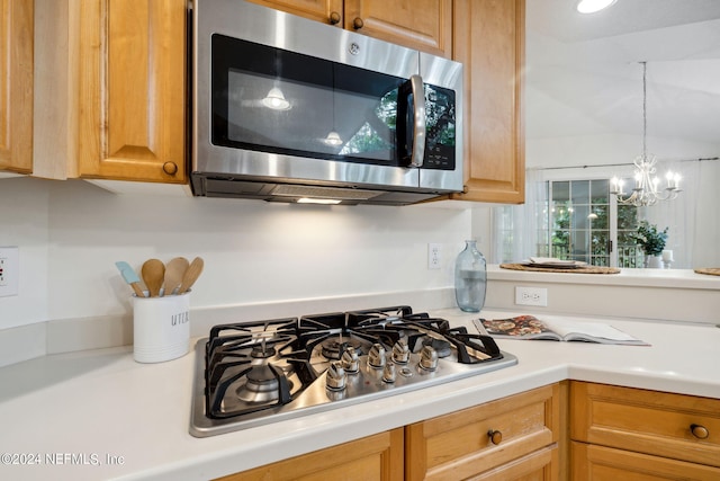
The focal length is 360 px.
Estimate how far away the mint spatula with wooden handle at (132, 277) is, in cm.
94.7
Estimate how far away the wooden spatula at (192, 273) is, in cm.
101.9
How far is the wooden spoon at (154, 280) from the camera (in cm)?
99.6
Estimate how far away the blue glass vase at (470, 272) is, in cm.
151.2
